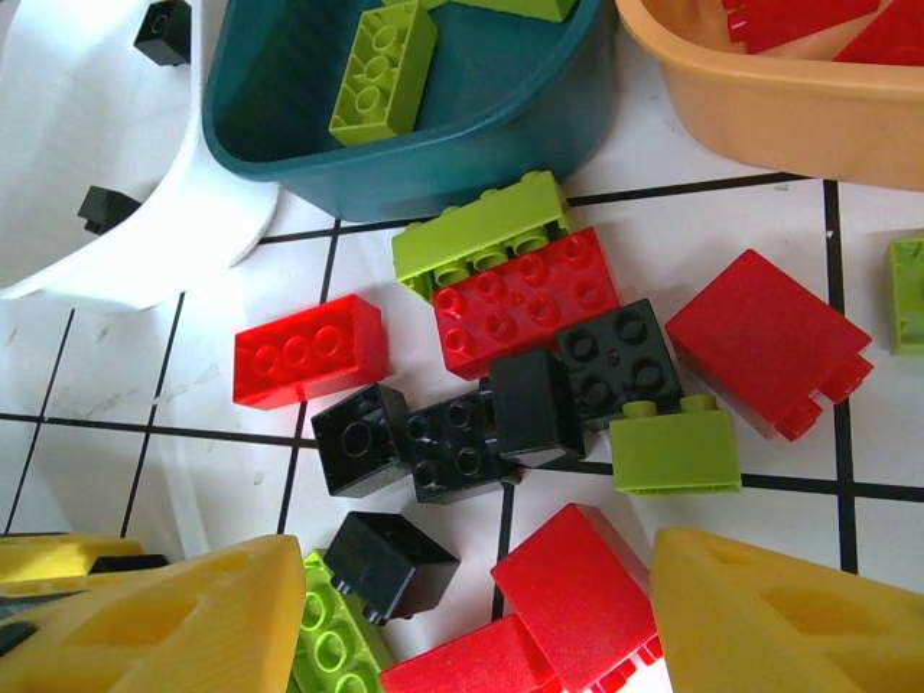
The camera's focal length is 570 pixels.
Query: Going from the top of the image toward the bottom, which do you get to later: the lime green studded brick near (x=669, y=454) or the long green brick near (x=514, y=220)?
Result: the lime green studded brick
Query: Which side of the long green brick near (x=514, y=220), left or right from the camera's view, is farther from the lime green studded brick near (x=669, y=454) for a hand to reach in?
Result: left
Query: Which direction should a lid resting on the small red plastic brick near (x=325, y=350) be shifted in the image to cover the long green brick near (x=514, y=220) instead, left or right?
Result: right
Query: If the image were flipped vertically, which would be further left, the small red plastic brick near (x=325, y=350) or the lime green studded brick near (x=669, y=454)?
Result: the small red plastic brick
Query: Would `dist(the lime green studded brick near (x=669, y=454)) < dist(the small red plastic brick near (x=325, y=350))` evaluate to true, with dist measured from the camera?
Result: yes
